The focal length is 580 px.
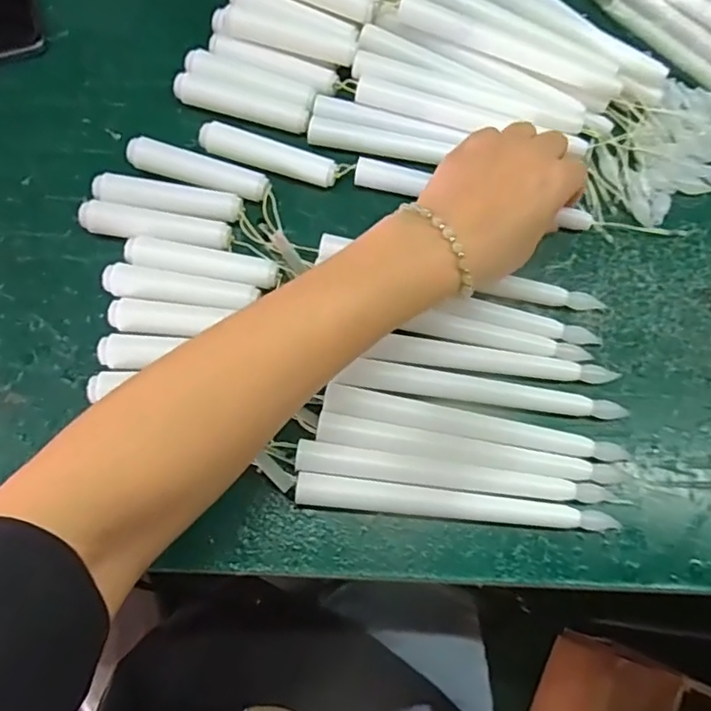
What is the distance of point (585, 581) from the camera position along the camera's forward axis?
0.307m

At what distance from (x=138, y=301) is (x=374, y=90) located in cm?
19.9

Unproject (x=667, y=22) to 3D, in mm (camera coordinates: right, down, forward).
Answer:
(211, -225, 398)

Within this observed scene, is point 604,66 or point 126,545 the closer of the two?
point 126,545

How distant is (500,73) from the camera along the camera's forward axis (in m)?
0.378

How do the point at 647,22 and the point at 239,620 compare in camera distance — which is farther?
the point at 239,620

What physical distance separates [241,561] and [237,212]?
0.206 metres

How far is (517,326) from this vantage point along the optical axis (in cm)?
33.8

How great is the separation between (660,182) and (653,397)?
14.0 centimetres

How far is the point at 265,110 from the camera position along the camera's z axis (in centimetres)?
38.5

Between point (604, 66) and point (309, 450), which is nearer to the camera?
point (309, 450)

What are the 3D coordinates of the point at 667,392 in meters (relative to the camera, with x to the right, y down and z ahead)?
(0.183, 0.022, 0.338)

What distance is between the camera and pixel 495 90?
14.77 inches

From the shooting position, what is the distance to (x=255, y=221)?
368 mm

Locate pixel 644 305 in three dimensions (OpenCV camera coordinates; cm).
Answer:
(17.6, -3.0, 35.5)

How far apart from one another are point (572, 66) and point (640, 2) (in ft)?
0.289

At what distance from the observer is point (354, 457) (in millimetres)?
321

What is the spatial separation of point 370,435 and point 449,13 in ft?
0.889

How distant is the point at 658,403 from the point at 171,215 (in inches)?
12.19

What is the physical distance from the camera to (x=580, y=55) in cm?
37.5

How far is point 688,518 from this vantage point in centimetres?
31.6

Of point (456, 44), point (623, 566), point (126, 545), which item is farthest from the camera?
point (456, 44)

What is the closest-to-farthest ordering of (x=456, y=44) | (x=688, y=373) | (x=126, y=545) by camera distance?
(x=126, y=545) → (x=688, y=373) → (x=456, y=44)
